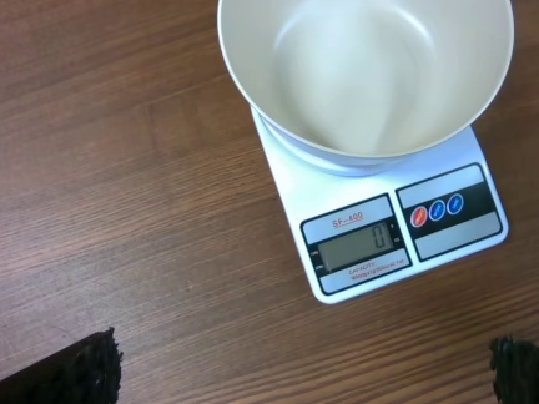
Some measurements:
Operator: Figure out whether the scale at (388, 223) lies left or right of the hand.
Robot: Relative to the gripper, the scale at (388, 223) is on the right.
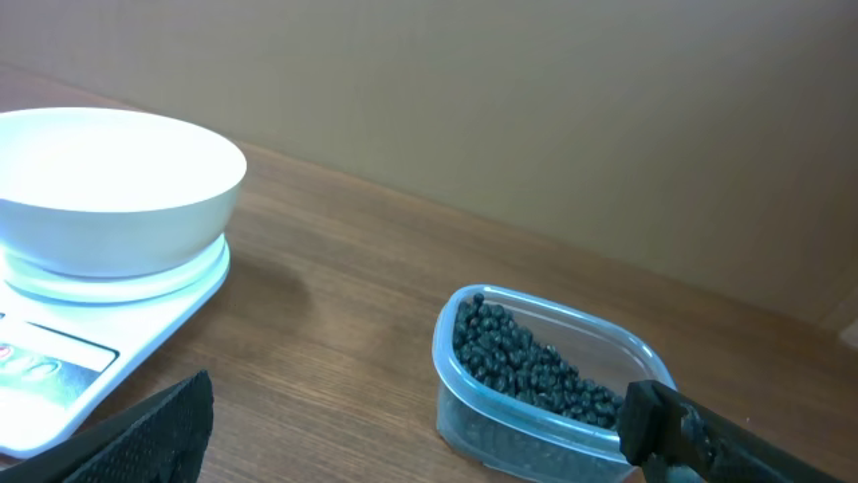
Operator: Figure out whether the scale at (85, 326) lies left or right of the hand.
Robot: Relative to the gripper, the scale at (85, 326) is on the left.
